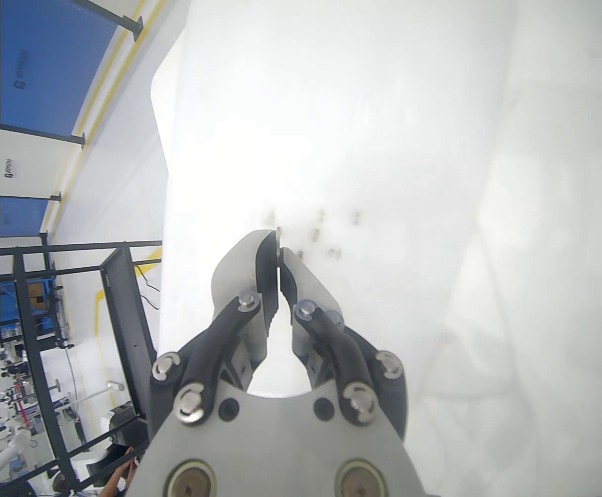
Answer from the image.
[INFO] Euclidean the spot at <183, 194>–the spot at <80, 255> (cm): 318
[INFO] the spot at <471, 138> range from camera (cm): 14
[INFO] camera-nearest of the spot at <183, 194> and the spot at <90, 286>: spot at <183, 194>
[INFO] camera range to the spot at <482, 284> (cm): 14
[INFO] distance the spot at <104, 188> to the spot at <357, 212> (cm): 264
